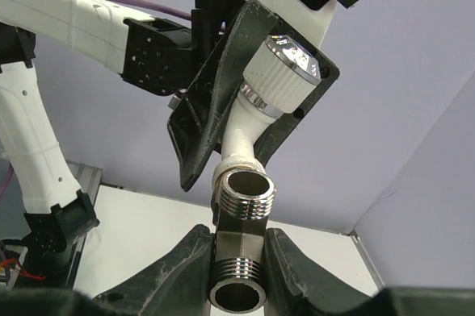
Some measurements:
Using the wrist camera's axes, express the position of the metal fitting at 245,191 relative to the ribbed white knob at 280,72 as left/right, up/down and forward/back distances.
Left: 0.7 in, down: 2.5 in, back: 1.8 in
Estimate the width of the ribbed white knob: is it below 0.6 in? Answer yes or no.
No
